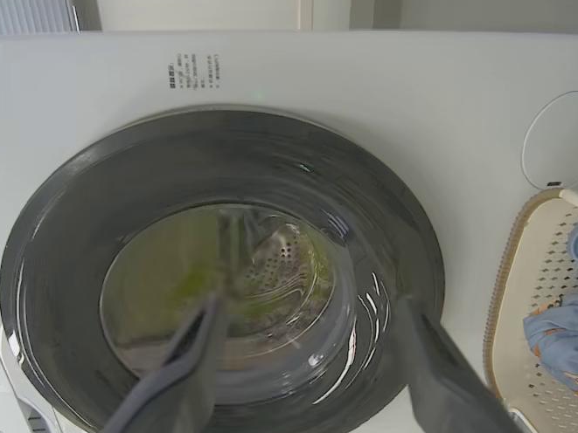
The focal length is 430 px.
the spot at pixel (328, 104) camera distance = 407 mm
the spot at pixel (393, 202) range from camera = 406 mm
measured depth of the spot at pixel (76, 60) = 370 mm
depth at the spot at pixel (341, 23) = 1190 mm
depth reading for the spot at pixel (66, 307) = 439 mm
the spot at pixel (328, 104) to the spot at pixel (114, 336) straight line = 343 mm
